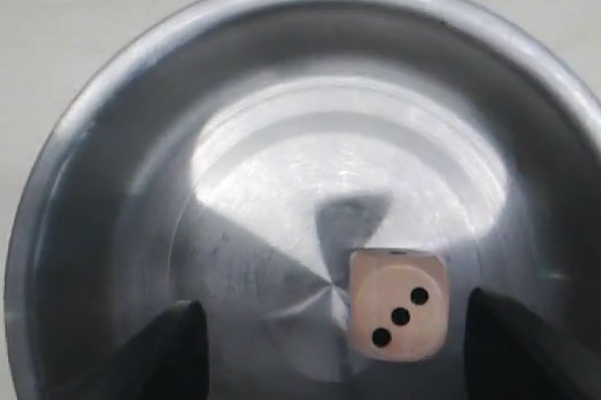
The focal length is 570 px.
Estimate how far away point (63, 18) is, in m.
0.204
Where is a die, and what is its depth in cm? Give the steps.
Location: (398, 323)
Edge pixels: (397, 361), (400, 249)
Size in the image = √((400 − 397)² + (361 − 249)²) = 112 px
Actual size ≈ 3.3 cm
Depth = focal length × actual size / size in the image = 570 × 3.3 / 112 = 16.8 cm
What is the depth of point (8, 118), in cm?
20.6
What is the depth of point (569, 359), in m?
0.085
